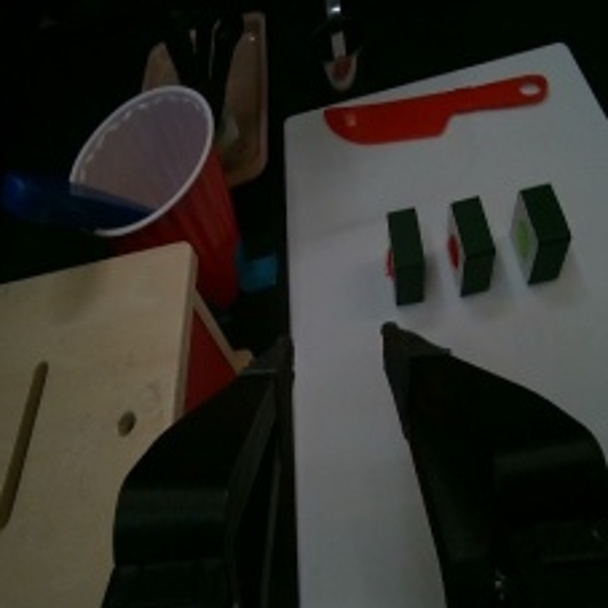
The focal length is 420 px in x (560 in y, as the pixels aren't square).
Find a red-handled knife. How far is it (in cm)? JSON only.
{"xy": [429, 116], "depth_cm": 37.7}
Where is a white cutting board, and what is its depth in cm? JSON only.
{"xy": [360, 180], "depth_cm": 36.1}
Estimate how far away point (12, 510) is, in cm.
17.5
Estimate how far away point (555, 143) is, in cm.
34.1
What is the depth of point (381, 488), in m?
0.256
